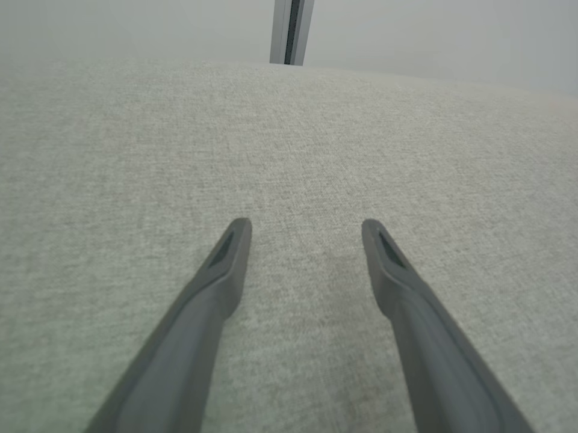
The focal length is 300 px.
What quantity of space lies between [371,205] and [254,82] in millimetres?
145

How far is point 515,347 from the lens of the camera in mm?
100

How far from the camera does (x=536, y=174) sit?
0.578 feet

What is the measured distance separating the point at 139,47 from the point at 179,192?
0.481m

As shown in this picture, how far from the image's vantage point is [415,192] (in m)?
0.151

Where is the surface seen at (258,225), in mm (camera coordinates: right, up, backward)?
(-13, -4, -127)

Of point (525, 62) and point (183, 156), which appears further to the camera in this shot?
point (525, 62)

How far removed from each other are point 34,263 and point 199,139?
92 millimetres

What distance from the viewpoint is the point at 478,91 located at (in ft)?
0.890

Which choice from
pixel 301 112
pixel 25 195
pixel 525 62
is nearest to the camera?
pixel 25 195

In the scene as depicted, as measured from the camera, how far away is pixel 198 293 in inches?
2.99

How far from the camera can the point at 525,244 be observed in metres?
0.133

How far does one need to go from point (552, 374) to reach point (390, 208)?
87mm

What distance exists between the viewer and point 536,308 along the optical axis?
11.1cm

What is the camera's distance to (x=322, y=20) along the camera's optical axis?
0.535 meters

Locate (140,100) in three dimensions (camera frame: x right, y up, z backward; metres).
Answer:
(-0.092, 0.072, -0.190)

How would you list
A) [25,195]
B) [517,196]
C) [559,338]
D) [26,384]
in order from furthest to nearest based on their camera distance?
[517,196], [25,195], [559,338], [26,384]

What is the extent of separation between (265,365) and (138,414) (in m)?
0.043

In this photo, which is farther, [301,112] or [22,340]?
[301,112]

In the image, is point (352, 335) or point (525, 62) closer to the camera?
point (352, 335)

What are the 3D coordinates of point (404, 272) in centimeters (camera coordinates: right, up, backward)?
(3.2, -1.5, -7.9)

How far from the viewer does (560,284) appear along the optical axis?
0.120m

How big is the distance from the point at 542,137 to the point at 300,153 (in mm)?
205
